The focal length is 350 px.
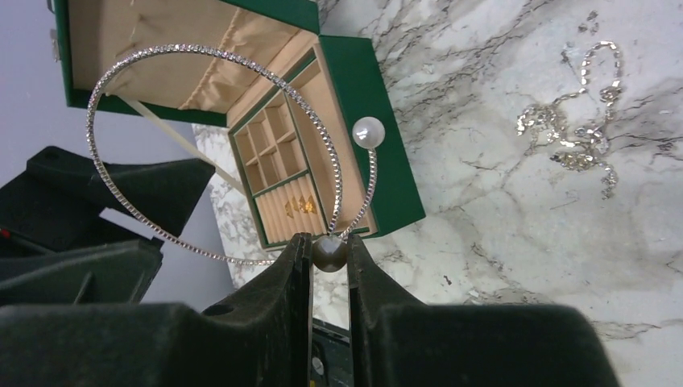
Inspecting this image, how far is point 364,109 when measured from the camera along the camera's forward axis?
0.979 ft

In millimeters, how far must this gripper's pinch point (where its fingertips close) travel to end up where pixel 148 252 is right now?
82

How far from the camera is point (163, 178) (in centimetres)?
21.5

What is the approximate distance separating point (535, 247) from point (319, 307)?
0.337 metres

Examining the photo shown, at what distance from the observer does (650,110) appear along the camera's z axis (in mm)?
184

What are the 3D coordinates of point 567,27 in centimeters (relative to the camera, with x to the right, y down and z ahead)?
(13.2, -9.9, 20.3)

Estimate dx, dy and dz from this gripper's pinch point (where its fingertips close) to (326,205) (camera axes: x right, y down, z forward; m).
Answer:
(-0.011, -0.009, 0.189)

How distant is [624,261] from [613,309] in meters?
0.034

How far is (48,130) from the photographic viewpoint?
64.4 centimetres

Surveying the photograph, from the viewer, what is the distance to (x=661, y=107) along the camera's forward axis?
18.1 centimetres

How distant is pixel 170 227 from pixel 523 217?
0.814ft

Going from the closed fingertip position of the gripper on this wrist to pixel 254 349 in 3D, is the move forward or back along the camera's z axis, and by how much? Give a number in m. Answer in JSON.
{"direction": "back", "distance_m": 0.100}

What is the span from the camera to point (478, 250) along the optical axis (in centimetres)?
28.4

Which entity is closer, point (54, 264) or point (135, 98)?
point (54, 264)

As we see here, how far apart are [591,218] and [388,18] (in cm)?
21.9

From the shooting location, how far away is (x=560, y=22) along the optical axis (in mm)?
205

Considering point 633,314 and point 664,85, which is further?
point 633,314

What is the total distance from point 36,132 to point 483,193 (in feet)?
2.531

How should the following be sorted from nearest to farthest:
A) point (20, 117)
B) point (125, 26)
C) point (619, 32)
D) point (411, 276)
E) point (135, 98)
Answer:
point (619, 32) → point (125, 26) → point (411, 276) → point (135, 98) → point (20, 117)

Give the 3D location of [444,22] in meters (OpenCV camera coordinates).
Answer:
(0.076, -0.129, 0.260)

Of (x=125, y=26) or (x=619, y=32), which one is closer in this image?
(x=619, y=32)

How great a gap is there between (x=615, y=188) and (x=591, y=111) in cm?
4.7

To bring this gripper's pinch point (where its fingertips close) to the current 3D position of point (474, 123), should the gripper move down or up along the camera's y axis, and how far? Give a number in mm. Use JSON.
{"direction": "up", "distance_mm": 73}

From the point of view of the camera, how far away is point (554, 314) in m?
0.033

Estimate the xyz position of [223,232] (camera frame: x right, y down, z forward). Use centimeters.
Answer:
(-25.7, 7.9, 74.9)

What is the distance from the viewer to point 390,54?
1.005ft

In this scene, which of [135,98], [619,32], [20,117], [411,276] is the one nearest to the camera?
[619,32]
